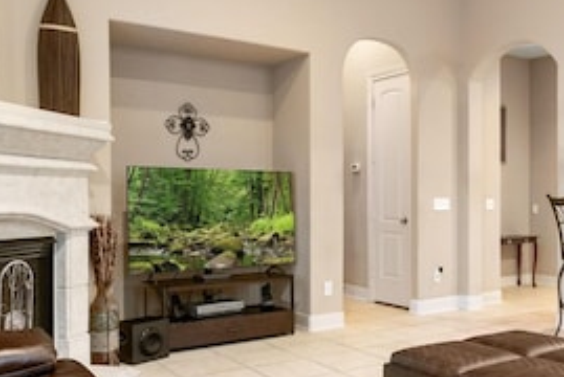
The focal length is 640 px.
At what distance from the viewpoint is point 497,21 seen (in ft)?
19.1

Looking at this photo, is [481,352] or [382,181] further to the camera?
[382,181]

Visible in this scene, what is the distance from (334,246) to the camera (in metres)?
5.60

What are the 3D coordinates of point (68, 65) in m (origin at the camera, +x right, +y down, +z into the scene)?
(-1.32, -0.78, 4.39)

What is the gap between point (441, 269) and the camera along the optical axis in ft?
20.4

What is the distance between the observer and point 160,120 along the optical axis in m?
5.56

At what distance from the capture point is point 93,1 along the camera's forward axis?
4.67 meters

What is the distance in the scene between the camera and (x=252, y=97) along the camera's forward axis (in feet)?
19.6

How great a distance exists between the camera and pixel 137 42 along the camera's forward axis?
17.5ft

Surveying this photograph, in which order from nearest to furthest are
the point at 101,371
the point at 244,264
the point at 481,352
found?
the point at 481,352 → the point at 101,371 → the point at 244,264

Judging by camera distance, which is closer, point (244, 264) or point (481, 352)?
point (481, 352)

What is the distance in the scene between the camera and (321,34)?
18.2ft

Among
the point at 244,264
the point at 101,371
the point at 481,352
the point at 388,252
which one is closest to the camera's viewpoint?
the point at 481,352

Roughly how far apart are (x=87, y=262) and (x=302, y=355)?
1.58 m

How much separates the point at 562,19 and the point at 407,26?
1.48 m

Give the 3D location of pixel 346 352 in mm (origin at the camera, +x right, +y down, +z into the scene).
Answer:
(493, 1202, 4663)

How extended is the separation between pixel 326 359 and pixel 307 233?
4.21 ft

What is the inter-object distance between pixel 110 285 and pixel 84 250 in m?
0.44

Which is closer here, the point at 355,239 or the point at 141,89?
the point at 141,89

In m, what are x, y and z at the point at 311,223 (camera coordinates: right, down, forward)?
(0.27, 0.29, 5.46)

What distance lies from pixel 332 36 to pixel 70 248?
2.79 m

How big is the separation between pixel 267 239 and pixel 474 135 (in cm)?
242

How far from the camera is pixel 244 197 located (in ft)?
17.3
